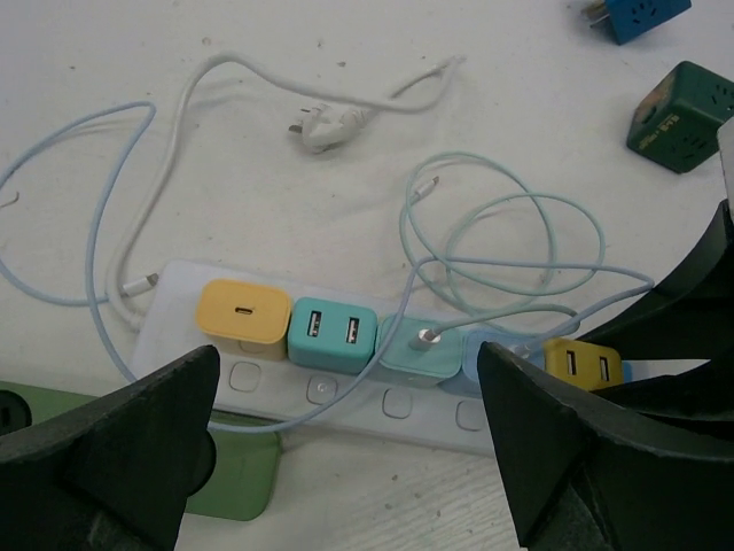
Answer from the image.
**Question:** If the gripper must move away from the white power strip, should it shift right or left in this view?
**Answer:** left

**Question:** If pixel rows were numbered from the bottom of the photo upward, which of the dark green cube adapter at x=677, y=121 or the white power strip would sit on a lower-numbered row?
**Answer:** the white power strip

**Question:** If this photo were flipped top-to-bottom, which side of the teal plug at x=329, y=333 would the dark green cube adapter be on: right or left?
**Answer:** right

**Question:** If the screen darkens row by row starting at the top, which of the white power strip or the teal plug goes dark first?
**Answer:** the teal plug

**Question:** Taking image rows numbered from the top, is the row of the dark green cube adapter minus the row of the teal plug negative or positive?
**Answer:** negative

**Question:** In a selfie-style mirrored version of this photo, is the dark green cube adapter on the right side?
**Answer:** no

